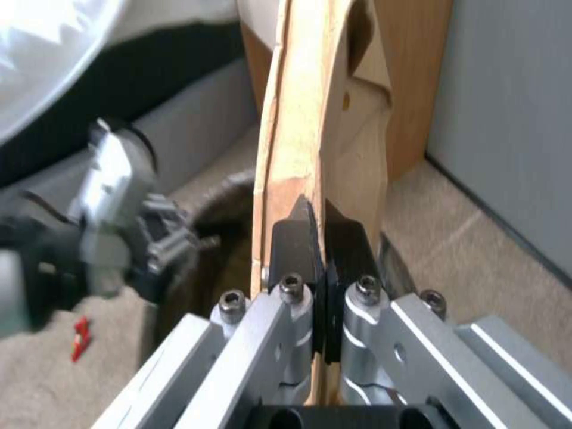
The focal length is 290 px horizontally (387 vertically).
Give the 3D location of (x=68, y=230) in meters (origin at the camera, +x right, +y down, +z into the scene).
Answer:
(-0.193, 0.012, 0.251)

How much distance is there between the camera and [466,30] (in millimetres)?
524

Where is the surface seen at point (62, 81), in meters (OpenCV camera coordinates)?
(-0.451, -0.198, 0.571)

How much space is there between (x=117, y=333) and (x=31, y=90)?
0.42 meters

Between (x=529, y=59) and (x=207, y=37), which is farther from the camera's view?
(x=207, y=37)

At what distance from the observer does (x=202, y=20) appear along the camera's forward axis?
2.312ft

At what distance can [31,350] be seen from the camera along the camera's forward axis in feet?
2.31

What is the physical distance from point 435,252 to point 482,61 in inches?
11.42

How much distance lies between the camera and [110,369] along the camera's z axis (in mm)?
637

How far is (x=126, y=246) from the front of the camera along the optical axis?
0.27 metres

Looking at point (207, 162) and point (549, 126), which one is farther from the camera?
point (207, 162)

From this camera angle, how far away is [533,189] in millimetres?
542

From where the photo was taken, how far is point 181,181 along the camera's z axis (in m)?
0.85

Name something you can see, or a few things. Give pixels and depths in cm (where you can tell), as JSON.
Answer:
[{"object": "tan paper scrap", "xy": [310, 120]}, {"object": "small red scrap", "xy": [81, 339], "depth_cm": 69.1}]

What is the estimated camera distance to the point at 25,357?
699 mm

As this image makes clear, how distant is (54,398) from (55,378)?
1.53 inches

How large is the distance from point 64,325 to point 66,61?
0.48 meters

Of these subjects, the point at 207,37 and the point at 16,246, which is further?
the point at 207,37
